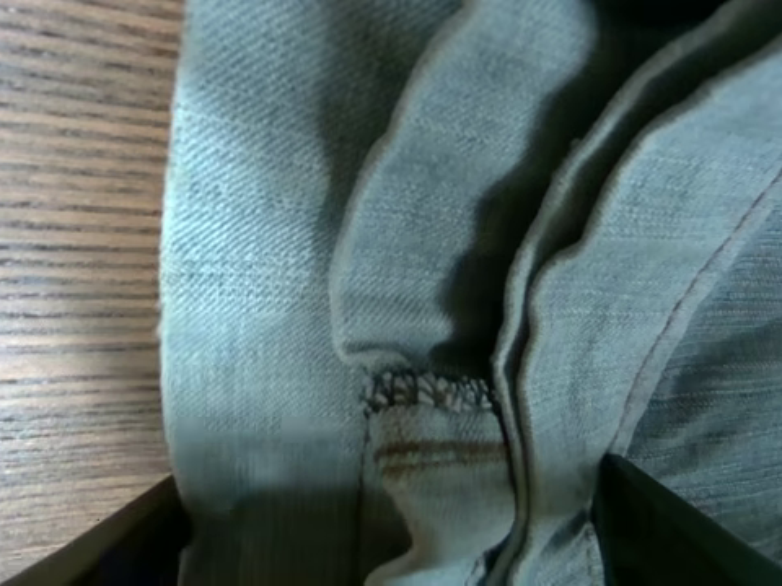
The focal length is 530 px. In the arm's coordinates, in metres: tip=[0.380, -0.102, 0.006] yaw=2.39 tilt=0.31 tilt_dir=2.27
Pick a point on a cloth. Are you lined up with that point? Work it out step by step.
Cloth: at (605, 269)
Where the gripper would land: (407, 481)
Offset right in the image ≈ 0.033 m
Offset up in the image ≈ 0.038 m
Image right, in the arm's axes = (cos(yaw), sin(yaw)) = (cos(2.39), sin(2.39)) = (-0.731, 0.683)
Image up, in the arm's axes = (-sin(yaw), cos(yaw)) = (-0.683, -0.731)
Move = offset right * image right + offset up * image up = 0.033 * (-0.731, 0.683) + 0.038 * (-0.683, -0.731) = (-0.050, -0.005) m
Target = tip + move = (0.380, -0.102) + (-0.050, -0.005) = (0.330, -0.107) m
Length of the move = sqrt((-0.050)^2 + (-0.005)^2) = 0.050 m
Lined up (within 0.02 m)? 0.050 >= 0.02, so no
